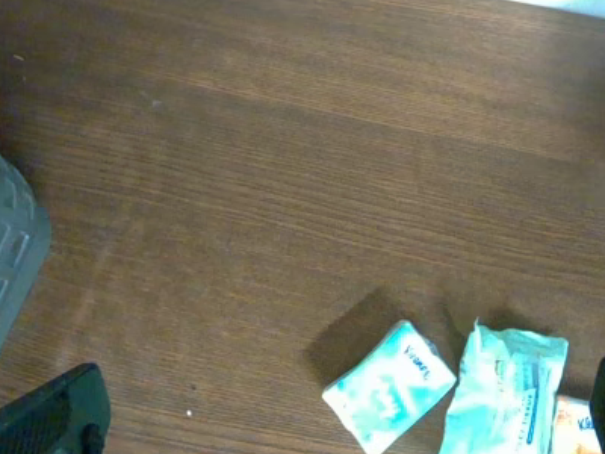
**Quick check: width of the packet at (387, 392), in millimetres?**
51 mm

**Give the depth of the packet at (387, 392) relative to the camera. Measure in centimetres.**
31.6 cm

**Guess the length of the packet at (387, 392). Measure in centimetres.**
7.6 cm

